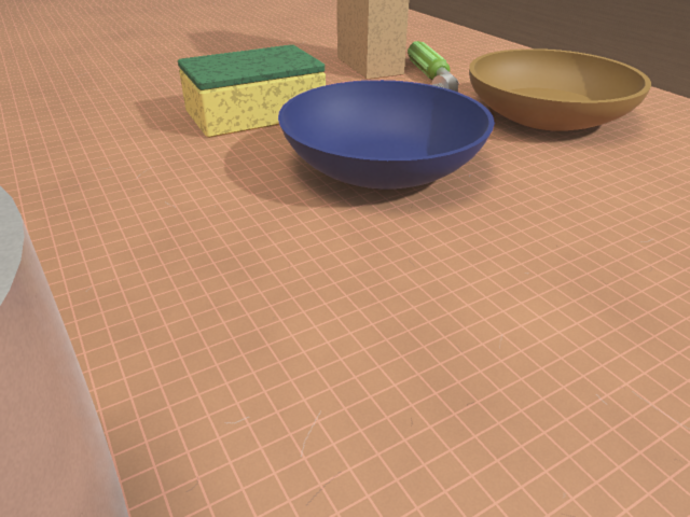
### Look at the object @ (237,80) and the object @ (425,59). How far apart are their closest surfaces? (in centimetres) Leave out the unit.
11.3

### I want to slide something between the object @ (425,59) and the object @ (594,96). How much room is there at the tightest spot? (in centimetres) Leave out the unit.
1.9

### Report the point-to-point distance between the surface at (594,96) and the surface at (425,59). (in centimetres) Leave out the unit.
15.0

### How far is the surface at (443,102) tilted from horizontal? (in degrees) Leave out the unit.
65

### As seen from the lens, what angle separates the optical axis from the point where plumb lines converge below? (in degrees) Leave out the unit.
54

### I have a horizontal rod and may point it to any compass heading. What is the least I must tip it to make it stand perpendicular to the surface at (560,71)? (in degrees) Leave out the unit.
39

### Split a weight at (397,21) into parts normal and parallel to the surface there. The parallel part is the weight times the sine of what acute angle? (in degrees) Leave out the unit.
90

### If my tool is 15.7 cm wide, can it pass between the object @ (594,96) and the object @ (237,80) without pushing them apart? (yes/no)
no

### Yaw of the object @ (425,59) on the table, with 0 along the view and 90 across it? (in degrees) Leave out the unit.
12

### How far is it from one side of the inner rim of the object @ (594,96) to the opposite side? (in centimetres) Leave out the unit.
12.2

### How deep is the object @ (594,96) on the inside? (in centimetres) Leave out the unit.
2.6

